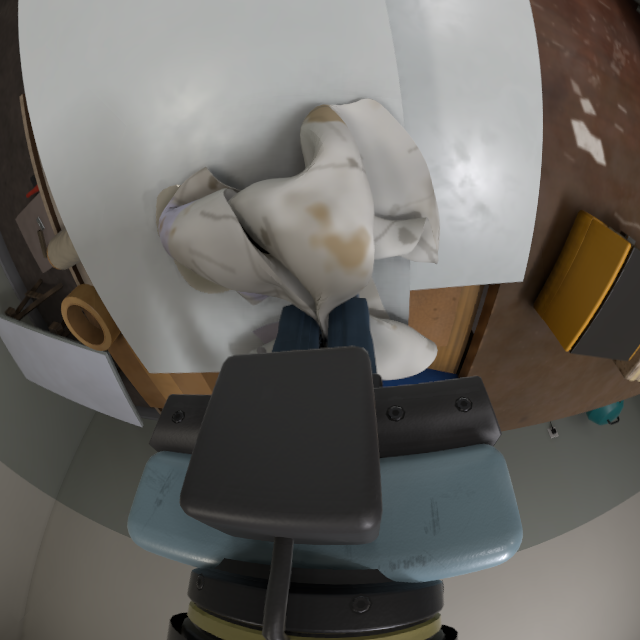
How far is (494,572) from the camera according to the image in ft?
3.00

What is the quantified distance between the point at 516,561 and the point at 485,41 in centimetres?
200.8

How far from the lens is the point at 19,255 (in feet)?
3.62

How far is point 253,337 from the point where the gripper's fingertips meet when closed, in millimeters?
65

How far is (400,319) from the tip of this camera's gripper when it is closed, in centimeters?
5.0

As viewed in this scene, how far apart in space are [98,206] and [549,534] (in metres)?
2.19

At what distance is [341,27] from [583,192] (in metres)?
0.33

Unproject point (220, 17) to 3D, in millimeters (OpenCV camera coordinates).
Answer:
(-44, -135, 71)

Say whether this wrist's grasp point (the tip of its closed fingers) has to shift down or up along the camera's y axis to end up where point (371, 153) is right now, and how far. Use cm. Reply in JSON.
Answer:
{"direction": "up", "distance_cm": 5.9}

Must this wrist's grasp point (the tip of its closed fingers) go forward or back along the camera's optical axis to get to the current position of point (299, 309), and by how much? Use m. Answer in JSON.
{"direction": "back", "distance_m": 0.035}

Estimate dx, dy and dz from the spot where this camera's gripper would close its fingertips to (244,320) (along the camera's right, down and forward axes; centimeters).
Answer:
(-5.4, 1.6, 2.3)

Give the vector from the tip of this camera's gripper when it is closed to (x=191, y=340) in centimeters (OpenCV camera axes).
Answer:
(-9.9, 3.0, 3.7)

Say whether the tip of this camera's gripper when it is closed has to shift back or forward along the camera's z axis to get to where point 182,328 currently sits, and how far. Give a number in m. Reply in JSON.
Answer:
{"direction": "forward", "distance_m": 0.030}

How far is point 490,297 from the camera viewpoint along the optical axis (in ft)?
1.07

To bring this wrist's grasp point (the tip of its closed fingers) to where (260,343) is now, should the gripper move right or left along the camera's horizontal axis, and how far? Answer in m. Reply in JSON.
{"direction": "left", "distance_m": 0.046}

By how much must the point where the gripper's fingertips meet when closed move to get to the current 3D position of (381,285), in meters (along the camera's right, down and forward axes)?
(0.029, -0.004, 0.002)

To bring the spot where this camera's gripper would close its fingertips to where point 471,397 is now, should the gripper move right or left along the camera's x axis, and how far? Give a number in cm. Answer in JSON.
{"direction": "right", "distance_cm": 3.3}

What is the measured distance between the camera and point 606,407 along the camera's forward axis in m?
1.19

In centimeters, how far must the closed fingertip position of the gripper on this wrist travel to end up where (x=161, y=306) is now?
11.6

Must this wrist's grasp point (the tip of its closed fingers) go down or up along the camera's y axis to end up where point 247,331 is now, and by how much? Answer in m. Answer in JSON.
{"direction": "down", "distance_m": 0.023}
